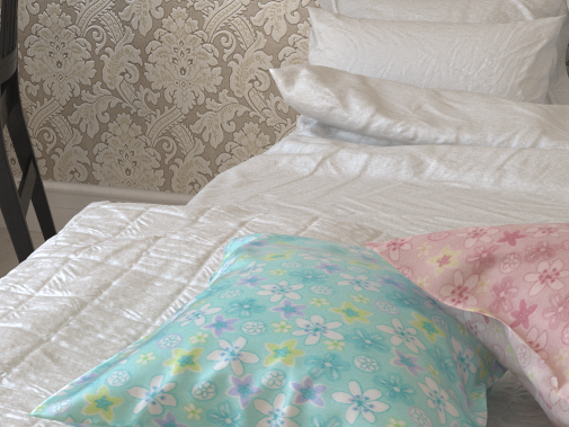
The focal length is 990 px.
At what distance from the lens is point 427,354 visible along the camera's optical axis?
2.77 feet

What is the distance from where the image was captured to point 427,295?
918mm

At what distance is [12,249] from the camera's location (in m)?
2.78

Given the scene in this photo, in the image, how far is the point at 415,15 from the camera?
2140 mm

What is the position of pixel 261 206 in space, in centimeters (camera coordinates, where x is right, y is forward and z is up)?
(-4, 159, 1)

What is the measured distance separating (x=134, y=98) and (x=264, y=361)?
193cm

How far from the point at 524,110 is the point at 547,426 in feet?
3.19

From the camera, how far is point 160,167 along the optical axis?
106 inches

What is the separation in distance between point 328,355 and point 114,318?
15.3 inches

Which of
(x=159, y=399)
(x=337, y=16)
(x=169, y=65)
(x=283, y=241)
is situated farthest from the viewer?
(x=169, y=65)

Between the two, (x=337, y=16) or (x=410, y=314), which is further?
(x=337, y=16)

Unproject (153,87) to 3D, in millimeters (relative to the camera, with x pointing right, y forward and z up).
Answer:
(-344, 2631, 333)

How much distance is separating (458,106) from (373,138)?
6.8 inches

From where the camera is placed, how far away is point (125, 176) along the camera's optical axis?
2751 mm

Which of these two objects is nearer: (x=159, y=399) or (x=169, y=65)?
(x=159, y=399)

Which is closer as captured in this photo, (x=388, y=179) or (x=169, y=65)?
(x=388, y=179)

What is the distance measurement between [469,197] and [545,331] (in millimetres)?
788

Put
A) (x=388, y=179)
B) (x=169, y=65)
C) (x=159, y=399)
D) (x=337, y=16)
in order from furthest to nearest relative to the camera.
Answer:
(x=169, y=65) > (x=337, y=16) > (x=388, y=179) > (x=159, y=399)

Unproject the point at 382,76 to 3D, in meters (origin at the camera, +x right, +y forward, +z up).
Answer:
(0.20, 2.03, 0.28)

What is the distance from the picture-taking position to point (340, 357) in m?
0.81

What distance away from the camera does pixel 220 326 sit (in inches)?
33.8

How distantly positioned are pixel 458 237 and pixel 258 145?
5.57 ft

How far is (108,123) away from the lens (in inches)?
107
